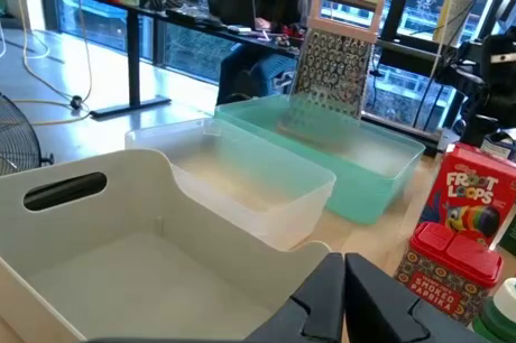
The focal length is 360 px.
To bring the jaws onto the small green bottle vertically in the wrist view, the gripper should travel 8.4 centimeters down.
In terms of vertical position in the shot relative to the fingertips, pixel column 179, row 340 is further down.
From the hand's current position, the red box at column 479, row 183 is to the right.
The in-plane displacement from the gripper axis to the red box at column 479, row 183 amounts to 14.9 centimeters right and 4.0 centimeters down.
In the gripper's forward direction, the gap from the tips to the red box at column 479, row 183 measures 22.8 centimeters.
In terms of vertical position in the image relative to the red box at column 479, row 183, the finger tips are further down.
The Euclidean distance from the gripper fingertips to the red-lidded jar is 17.5 centimeters.
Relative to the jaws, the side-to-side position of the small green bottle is 10.9 centimeters right.
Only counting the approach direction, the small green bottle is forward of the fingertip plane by 8.1 centimeters.
